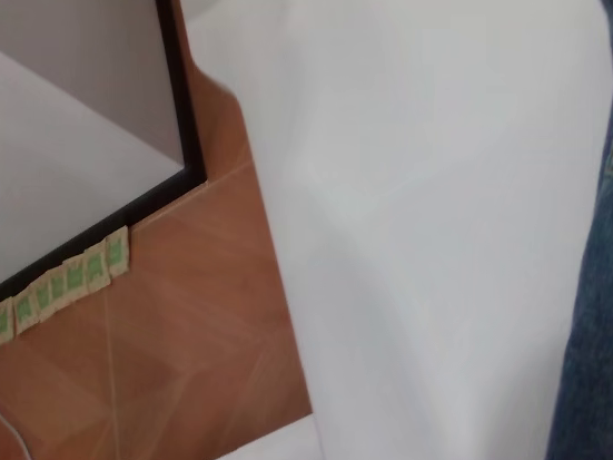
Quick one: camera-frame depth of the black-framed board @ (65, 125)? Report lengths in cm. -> 115.5 centimeters
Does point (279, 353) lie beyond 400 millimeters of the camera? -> yes
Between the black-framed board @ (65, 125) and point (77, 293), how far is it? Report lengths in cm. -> 41.7 centimeters
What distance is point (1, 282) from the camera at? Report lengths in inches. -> 59.6 inches
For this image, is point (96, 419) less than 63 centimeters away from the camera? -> no
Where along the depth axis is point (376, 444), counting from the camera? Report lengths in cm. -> 25.6 centimeters
